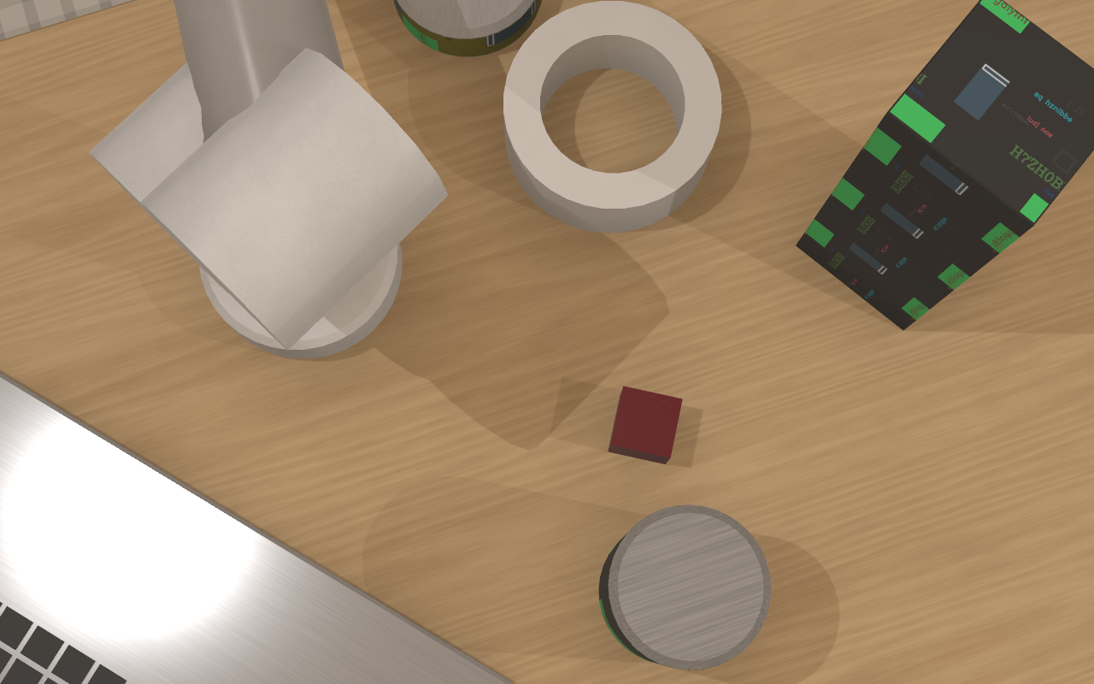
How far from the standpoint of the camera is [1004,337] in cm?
81.2

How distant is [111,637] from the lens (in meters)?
0.767

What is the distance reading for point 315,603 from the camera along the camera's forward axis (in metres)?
0.771

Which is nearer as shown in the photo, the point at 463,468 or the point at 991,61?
the point at 991,61

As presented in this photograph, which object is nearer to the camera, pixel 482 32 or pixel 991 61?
pixel 991 61

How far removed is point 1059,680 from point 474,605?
1.003ft

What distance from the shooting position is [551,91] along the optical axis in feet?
2.717

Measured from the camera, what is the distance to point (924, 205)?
658 millimetres

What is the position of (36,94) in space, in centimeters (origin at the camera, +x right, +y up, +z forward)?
(-28.3, 13.7, 83.3)

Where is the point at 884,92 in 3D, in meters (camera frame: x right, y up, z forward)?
(0.188, 0.139, 0.838)

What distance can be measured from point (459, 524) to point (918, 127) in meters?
0.325

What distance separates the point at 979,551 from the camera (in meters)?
0.791

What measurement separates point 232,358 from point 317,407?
0.174 feet

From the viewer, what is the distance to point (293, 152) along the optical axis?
0.545 m

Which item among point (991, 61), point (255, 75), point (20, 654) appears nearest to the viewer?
point (255, 75)

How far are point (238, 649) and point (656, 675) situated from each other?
21.5cm

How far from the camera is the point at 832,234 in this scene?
2.514 feet
